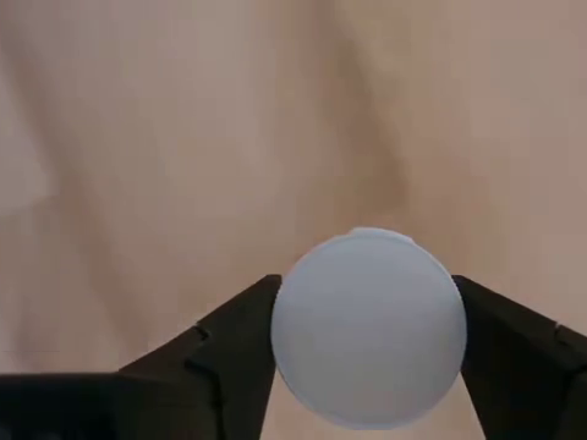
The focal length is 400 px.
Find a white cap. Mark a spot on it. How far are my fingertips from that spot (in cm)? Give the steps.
Where the fingertips would meet: at (367, 290), depth ≈ 10.9 cm
White cap: at (371, 319), depth ≈ 9.0 cm
Forward = object depth − fingertip depth = 9.0 − 10.9 = -1.9 cm
Right of the fingertips ≈ -0.1 cm
Down from the fingertips ≈ 0.4 cm
Straight-line distance = √(forward² + right² + down²) = √((-1.9)² + (-0.1)² + 0.4²) = 1.9 cm
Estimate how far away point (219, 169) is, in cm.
16.8
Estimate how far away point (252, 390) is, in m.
0.078
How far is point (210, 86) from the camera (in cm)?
16.8
